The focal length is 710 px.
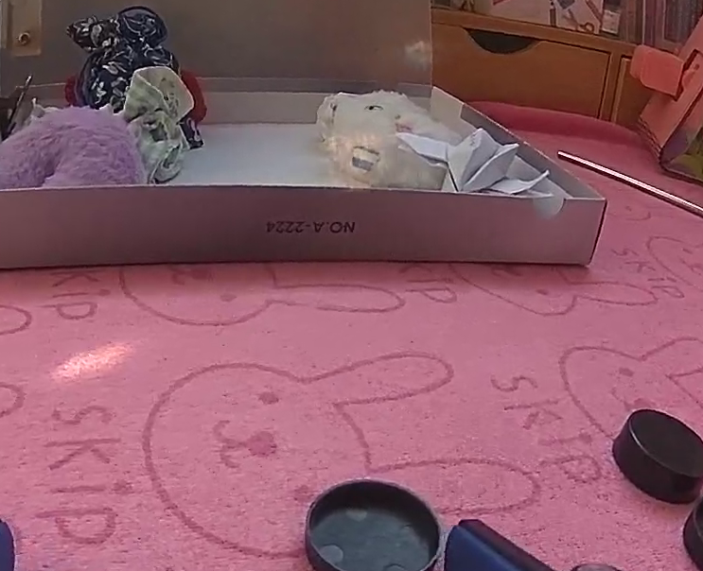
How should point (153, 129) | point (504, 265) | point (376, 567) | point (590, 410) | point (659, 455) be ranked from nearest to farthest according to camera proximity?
point (376, 567), point (659, 455), point (590, 410), point (504, 265), point (153, 129)

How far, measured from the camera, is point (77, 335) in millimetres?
230

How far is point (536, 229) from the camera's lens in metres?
0.32

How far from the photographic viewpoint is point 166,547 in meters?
0.16

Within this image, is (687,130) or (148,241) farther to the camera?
(687,130)

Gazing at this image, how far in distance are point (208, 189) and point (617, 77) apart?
19.54 inches

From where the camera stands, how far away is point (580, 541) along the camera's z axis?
6.94 inches

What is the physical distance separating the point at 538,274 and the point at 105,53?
268 mm

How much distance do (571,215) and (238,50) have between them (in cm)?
28.0

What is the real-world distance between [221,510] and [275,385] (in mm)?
57

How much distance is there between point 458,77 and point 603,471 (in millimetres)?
443

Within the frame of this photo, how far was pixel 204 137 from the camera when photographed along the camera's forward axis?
1.473 feet

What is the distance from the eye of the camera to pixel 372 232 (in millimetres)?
299

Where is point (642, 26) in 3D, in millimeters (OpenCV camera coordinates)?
(296, -259, 630)

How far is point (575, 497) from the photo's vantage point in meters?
0.19

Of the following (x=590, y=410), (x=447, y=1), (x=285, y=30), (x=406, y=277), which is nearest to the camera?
(x=590, y=410)

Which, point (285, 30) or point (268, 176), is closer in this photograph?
point (268, 176)

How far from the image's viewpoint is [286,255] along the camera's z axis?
29.4 centimetres

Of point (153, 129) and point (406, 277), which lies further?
point (153, 129)

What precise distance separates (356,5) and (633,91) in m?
0.29

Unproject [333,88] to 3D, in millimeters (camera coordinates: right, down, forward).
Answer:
(-10, -142, 497)

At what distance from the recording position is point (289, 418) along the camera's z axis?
0.676 ft

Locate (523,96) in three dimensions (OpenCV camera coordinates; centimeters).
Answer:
(15.6, -16.8, 60.4)
